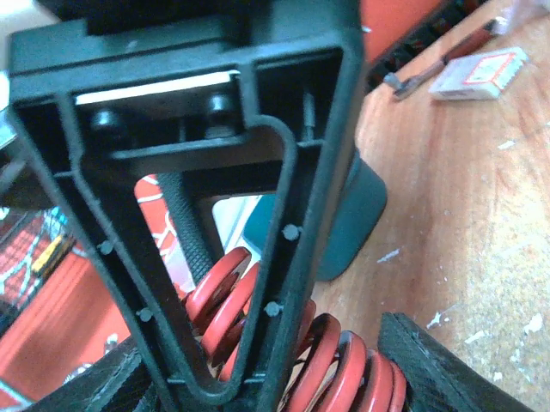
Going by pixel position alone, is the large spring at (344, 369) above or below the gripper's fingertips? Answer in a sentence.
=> The large spring at (344, 369) appears below the gripper's fingertips in the image.
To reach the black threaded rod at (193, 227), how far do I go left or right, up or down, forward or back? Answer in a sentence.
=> Go 2.8 cm left, 2.2 cm up and 1.9 cm forward.
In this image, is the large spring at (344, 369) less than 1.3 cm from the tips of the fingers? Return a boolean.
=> False
